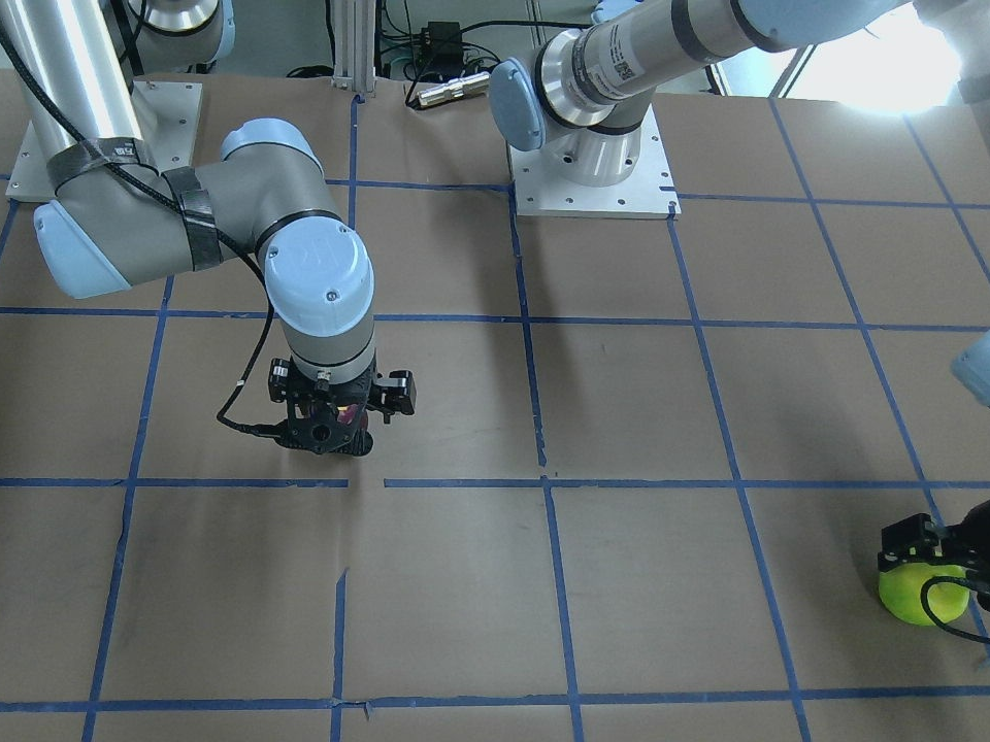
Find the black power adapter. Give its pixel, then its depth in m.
(438, 46), 2.286 m
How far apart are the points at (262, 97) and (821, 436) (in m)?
0.964
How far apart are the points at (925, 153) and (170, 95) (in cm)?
123.3
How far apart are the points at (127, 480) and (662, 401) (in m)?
0.672
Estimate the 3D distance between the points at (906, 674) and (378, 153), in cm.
95.4
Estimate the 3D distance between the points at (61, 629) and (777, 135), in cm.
126.7
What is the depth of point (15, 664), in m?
0.738
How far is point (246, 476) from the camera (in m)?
0.851
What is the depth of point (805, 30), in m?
0.564
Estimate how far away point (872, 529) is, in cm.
85.8
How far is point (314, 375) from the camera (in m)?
0.615
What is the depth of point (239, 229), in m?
0.556
